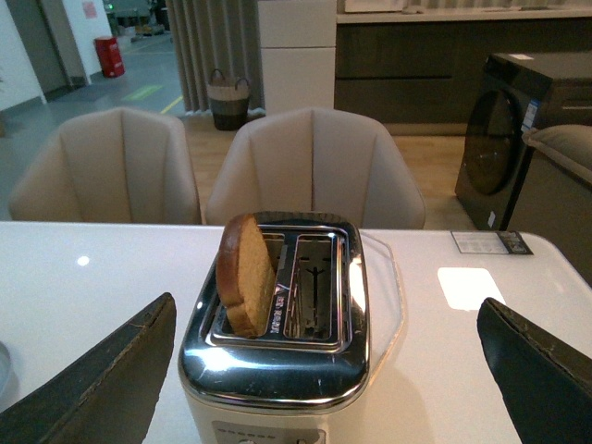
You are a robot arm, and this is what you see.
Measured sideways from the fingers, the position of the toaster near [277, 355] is 0.9in left.
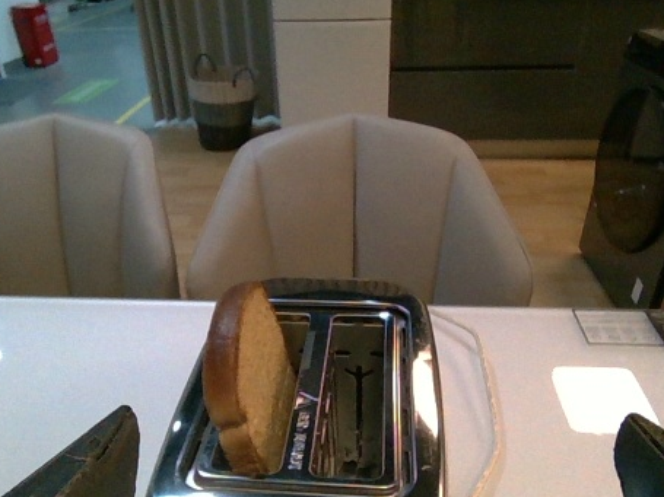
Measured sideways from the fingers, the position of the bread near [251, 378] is 2.0in left.
